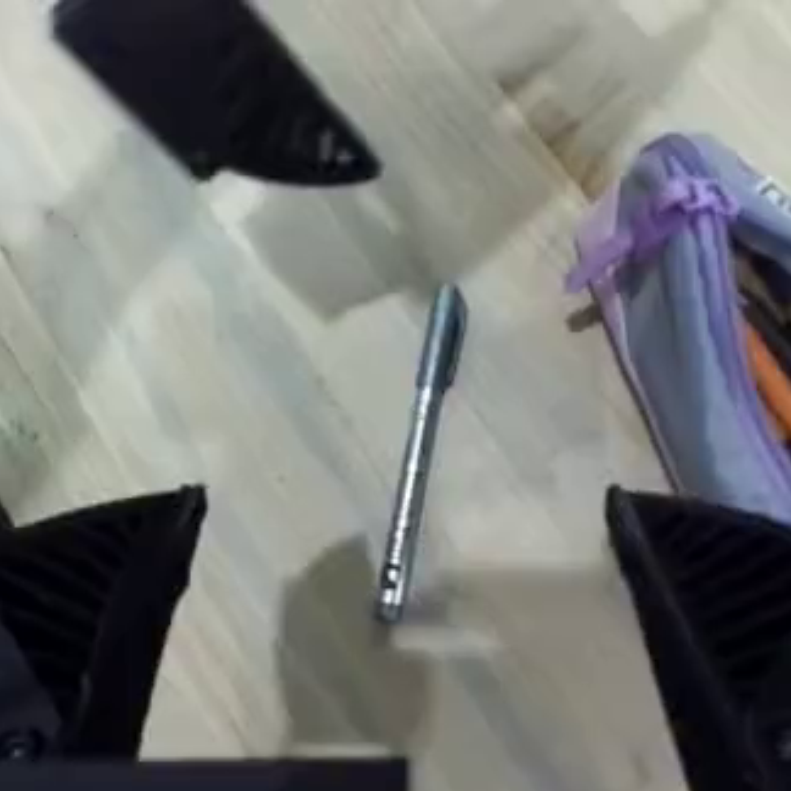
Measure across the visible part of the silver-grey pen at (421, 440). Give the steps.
Actual size ≈ 14.3 cm
Edge pixels: (383, 621), (455, 286)
Size in pixels = √((455 − 383)² + (621 − 286)²) = 343 px
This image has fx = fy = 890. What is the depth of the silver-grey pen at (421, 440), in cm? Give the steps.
Depth = focal length × actual size / size in pixels = 890 × 14.3 / 343 = 37.1 cm
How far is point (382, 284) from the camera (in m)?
0.40
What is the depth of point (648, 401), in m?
0.35
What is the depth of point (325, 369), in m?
0.39
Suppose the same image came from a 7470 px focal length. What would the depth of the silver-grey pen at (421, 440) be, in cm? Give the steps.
Depth = focal length × actual size / size in pixels = 7470 × 14.3 / 343 = 311.4 cm
